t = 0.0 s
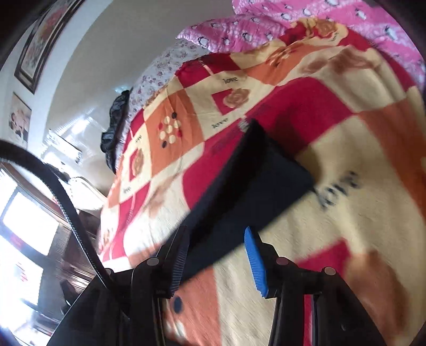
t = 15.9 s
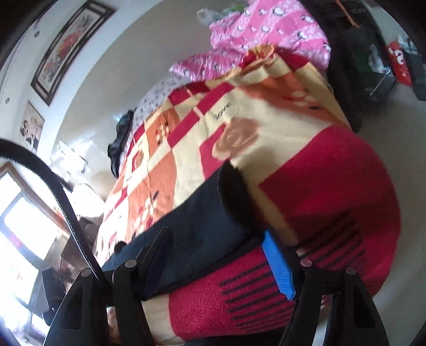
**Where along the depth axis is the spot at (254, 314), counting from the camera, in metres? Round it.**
Judging by eye, the spot at (254, 314) is 0.09 meters from the camera.

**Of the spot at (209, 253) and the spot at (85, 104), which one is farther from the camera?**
In terms of distance to the camera, between the spot at (85, 104) and the spot at (209, 253) the larger belongs to the spot at (85, 104).

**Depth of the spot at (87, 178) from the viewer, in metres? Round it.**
Looking through the camera, the spot at (87, 178) is about 1.54 meters away.

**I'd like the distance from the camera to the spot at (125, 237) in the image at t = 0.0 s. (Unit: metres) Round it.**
The spot at (125, 237) in the image at t = 0.0 s lies at roughly 0.37 meters from the camera.

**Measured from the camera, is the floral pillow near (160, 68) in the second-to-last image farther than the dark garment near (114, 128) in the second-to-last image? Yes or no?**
no

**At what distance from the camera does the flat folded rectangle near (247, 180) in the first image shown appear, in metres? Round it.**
Judging by eye, the flat folded rectangle near (247, 180) in the first image shown is 0.19 meters from the camera.

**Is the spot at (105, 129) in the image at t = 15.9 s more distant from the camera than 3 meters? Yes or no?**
no

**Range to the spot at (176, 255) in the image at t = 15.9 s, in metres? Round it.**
The camera sees the spot at (176, 255) in the image at t = 15.9 s at a depth of 0.16 meters.

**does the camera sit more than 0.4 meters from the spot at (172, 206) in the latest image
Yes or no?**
no

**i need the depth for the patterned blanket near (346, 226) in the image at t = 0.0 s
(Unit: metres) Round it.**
The patterned blanket near (346, 226) in the image at t = 0.0 s sits 0.11 meters from the camera.

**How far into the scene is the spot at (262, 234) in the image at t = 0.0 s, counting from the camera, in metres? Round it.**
The distance from the camera to the spot at (262, 234) in the image at t = 0.0 s comes out to 0.17 meters.

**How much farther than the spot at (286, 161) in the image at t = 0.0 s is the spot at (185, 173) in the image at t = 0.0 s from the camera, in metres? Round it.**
The spot at (185, 173) in the image at t = 0.0 s is more remote from the camera than the spot at (286, 161) in the image at t = 0.0 s by 0.12 meters.

